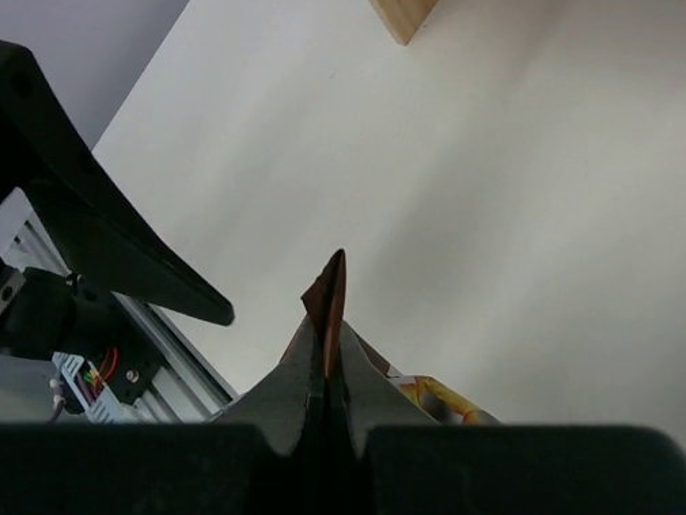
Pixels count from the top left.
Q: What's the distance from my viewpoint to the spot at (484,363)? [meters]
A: About 0.40 meters from the camera.
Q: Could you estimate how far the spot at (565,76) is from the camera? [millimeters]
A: 443 millimeters, roughly.
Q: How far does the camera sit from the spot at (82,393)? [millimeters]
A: Estimated at 615 millimeters.
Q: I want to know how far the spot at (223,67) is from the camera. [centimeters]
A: Its depth is about 68 centimeters.
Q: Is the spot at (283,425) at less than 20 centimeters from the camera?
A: Yes
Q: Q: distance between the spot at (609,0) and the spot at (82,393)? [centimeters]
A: Close to 67 centimeters.
